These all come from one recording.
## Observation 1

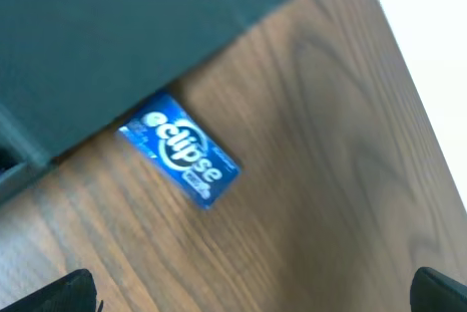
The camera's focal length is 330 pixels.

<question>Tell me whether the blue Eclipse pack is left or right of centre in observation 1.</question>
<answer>Left</answer>
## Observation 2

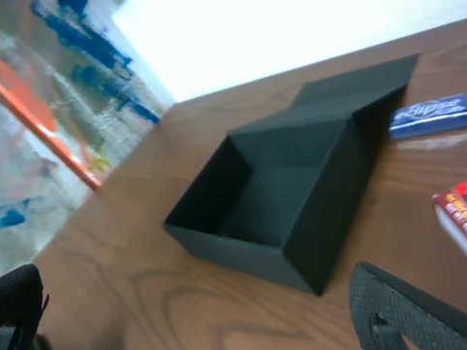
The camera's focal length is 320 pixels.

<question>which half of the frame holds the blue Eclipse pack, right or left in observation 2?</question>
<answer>Right</answer>
